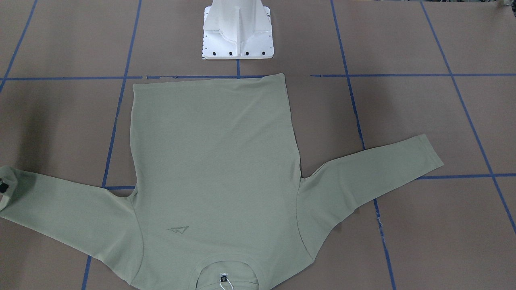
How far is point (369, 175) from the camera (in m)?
0.860
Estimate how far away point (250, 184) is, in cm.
83.2
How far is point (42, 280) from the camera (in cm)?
70.2
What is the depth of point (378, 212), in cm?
81.4
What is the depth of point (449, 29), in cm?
114.2
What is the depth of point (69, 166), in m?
0.830
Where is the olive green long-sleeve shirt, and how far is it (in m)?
(220, 192), 0.814 m
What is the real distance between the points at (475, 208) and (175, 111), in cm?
97.9
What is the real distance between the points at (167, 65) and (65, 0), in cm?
54.2
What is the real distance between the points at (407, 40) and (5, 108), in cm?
146.2
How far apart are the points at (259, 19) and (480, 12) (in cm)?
97.9
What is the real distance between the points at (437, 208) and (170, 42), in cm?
106.6
